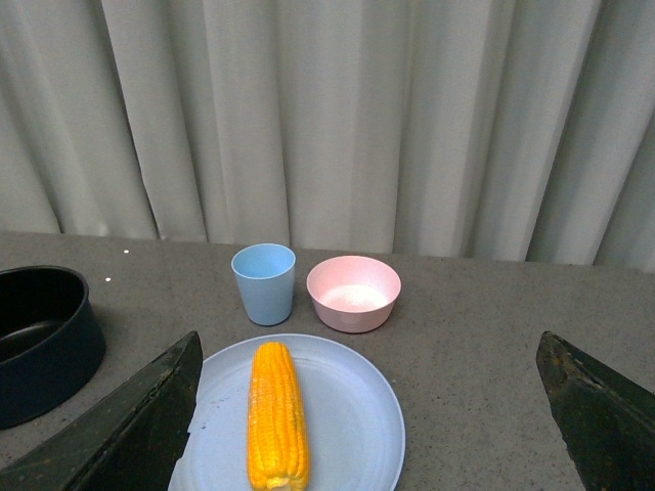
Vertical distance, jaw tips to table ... 27.6 centimetres.
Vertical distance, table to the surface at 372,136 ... 18.9 centimetres.
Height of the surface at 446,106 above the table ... 22.9 centimetres.
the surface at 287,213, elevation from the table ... 5.6 centimetres.
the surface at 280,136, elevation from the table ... 18.4 centimetres.
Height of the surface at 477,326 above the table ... 0.0 centimetres.
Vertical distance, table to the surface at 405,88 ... 24.8 centimetres.
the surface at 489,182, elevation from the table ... 10.9 centimetres.
